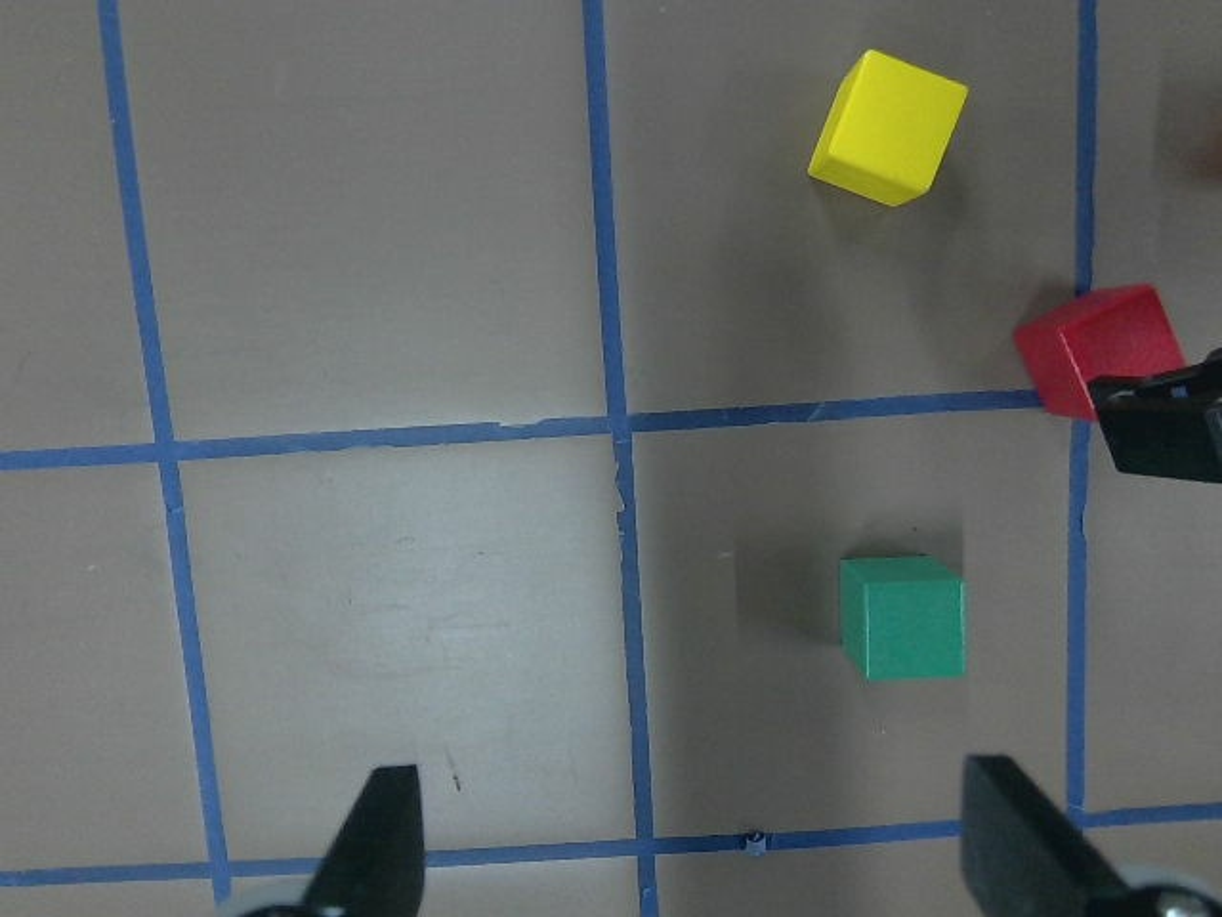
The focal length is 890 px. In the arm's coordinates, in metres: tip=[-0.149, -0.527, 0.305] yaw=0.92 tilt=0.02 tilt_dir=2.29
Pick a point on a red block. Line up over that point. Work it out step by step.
Red block: at (1114, 333)
Where the gripper would land: (641, 515)
Gap right in the picture: about 0.218 m
Gap up in the picture: about 0.090 m
Picture right, in the arm's axes = (cos(yaw), sin(yaw)) = (cos(0.92), sin(0.92)) = (0.606, 0.796)
Picture up, in the arm's axes = (-sin(yaw), cos(yaw)) = (-0.796, 0.606)
Move = gap right * picture right + gap up * picture up = 0.218 * (0.606, 0.796) + 0.090 * (-0.796, 0.606) = (0.060, 0.228) m
New position = tip + move = (-0.149, -0.527) + (0.060, 0.228) = (-0.089, -0.299) m
Length of the move = sqrt(0.060^2 + 0.228^2) = 0.236 m
Already lined up (within 0.02 m)? 0.236 >= 0.02, so no
